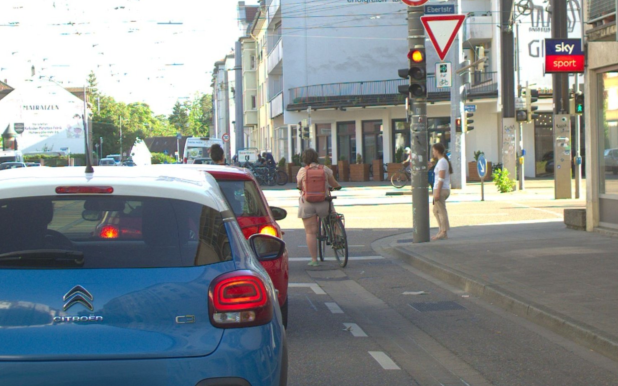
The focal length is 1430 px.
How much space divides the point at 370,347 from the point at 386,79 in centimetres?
6288

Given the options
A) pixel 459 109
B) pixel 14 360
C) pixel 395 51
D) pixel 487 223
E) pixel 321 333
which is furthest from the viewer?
pixel 395 51

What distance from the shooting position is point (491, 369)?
10.5 meters

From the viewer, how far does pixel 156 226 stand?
5743 millimetres

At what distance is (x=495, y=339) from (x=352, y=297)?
14.3ft

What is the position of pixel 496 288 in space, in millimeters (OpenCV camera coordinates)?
(1957, 995, 14998)

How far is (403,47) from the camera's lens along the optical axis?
74158 millimetres

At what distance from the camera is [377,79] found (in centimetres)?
7403

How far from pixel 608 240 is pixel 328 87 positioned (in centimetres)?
5323

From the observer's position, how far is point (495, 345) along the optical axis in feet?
38.1

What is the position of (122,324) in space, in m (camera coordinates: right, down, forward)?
(-0.73, 0.51, 5.57)

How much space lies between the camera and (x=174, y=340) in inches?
221

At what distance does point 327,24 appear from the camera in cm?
7377

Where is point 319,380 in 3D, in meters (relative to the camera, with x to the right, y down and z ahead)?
(0.07, 1.30, 9.95)

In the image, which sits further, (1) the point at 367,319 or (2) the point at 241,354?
(1) the point at 367,319

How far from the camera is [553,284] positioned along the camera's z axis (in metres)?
15.1

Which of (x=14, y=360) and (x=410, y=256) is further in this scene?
(x=410, y=256)

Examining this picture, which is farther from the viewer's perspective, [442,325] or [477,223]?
[477,223]

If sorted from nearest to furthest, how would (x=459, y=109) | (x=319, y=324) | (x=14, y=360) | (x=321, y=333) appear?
(x=14, y=360), (x=321, y=333), (x=319, y=324), (x=459, y=109)

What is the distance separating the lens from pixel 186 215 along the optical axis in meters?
5.97

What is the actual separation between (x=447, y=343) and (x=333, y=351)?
3.58 ft

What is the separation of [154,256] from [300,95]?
68.6 meters

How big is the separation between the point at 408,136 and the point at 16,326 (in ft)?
214
